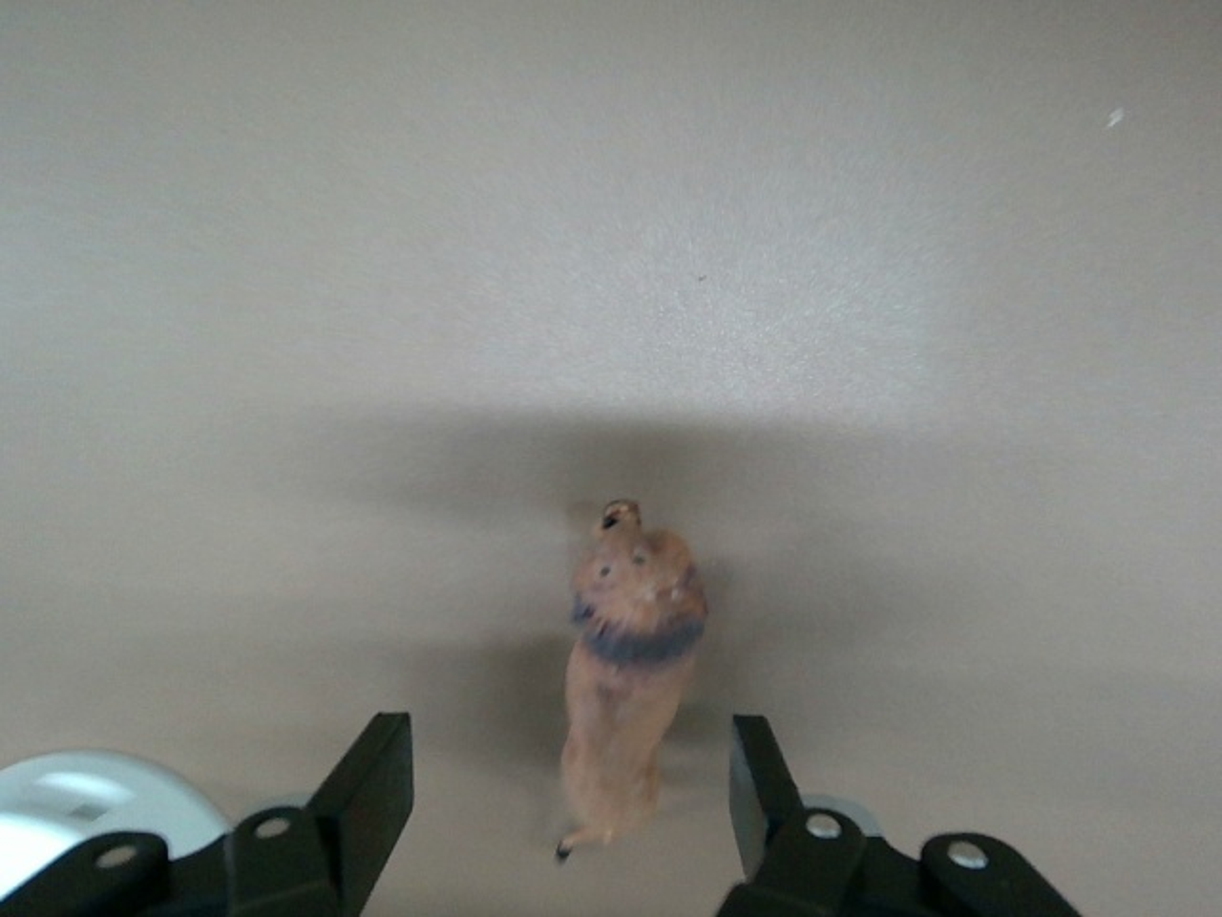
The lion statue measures 29 mm across.
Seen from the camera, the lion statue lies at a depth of 169 mm.
